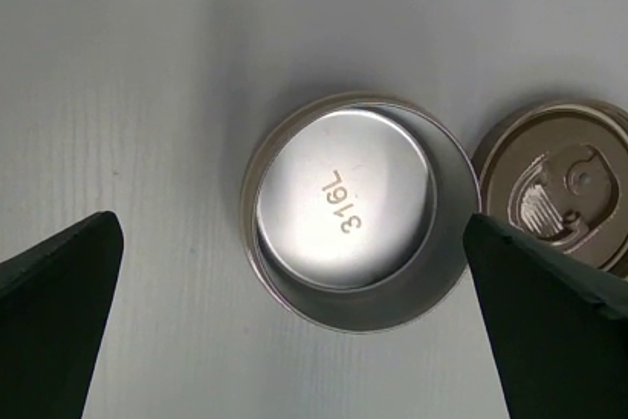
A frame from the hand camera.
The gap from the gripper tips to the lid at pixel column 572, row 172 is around 9.5 inches.
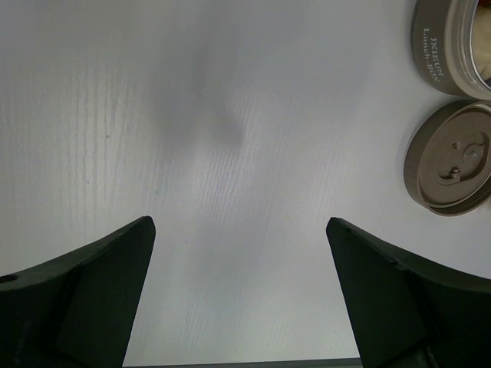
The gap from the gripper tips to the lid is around 10.1 inches.
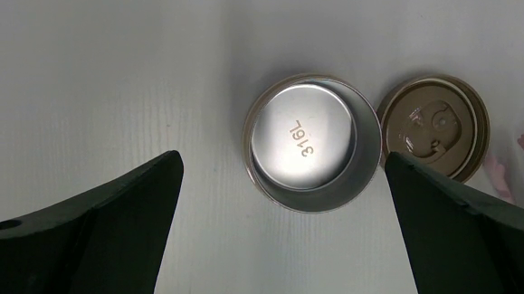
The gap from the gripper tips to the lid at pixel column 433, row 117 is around 9.5 inches.
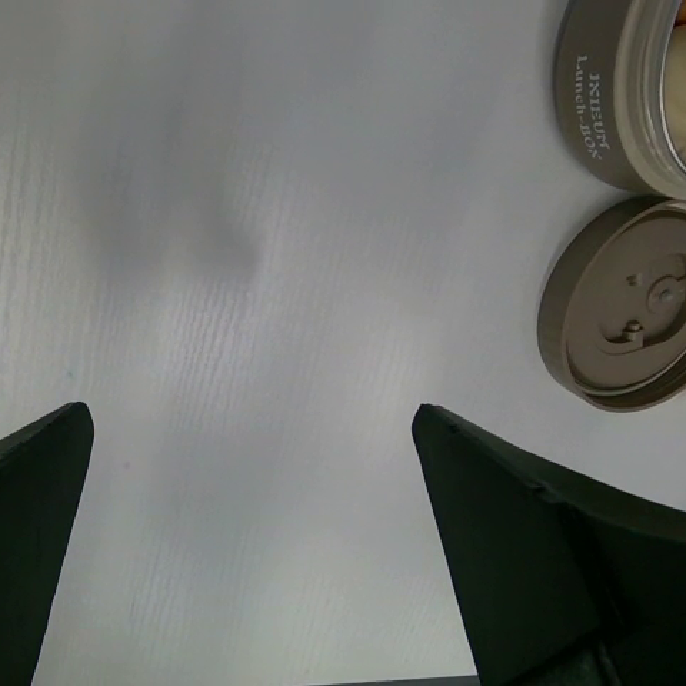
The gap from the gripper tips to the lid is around 10.1 inches.
